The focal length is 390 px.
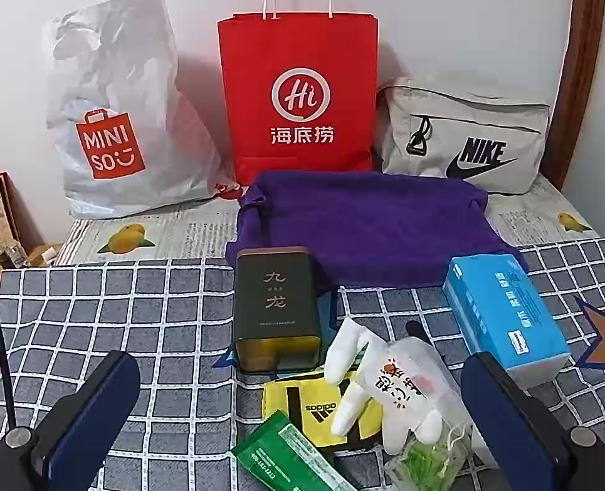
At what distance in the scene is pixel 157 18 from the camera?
15.89 inches

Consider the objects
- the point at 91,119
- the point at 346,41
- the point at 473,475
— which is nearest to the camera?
the point at 473,475

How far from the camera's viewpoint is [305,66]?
0.507 m

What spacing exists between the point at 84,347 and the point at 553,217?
0.749 metres

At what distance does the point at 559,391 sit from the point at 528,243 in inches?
10.73

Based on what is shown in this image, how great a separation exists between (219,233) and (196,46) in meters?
0.345

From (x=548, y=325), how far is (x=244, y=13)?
636 millimetres

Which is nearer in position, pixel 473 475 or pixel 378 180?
pixel 473 475

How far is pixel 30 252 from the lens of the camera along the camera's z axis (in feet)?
2.517

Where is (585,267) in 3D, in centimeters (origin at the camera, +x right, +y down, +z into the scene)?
(42.5, 3.3, 46.5)

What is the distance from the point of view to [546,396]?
325mm

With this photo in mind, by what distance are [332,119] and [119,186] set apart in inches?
13.04

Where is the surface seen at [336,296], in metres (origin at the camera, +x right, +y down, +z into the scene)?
(0.040, 0.059, 0.444)

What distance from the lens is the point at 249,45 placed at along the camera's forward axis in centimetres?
48.7

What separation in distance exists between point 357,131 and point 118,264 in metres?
0.397

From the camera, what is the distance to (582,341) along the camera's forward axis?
0.376 meters

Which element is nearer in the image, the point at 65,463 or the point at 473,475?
the point at 65,463

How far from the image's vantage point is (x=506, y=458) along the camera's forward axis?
0.246ft

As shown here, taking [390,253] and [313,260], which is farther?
[390,253]

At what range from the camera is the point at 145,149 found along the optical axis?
47.7cm

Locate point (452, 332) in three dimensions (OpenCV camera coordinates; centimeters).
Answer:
(16.9, 9.8, 40.4)

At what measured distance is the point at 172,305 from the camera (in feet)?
1.388

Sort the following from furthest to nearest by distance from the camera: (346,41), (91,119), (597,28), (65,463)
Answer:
(597,28)
(346,41)
(91,119)
(65,463)
